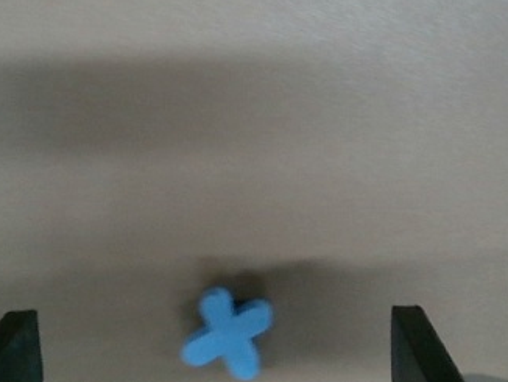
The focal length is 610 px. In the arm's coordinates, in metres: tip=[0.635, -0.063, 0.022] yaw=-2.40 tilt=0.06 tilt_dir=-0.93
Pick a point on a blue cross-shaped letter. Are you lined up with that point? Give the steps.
Blue cross-shaped letter: at (225, 334)
Where the gripper would land: (219, 299)
Offset right in the picture: about 0.001 m
Offset up in the picture: about -0.011 m
Picture right, in the arm's axes = (cos(yaw), sin(yaw)) = (cos(-2.40), sin(-2.40)) = (-0.737, -0.675)
Picture up, in the arm's axes = (-sin(yaw), cos(yaw)) = (0.675, -0.737)
Move = offset right * picture right + offset up * picture up = 0.001 * (-0.737, -0.675) + (-0.011) * (0.675, -0.737) = (-0.008, 0.007) m
Target = tip + move = (0.635, -0.063) + (-0.008, 0.007) = (0.627, -0.056) m
Distance to move = sqrt((-0.008)^2 + 0.007^2) = 0.011 m
Lined up (within 0.02 m)? 0.011 < 0.02, so yes
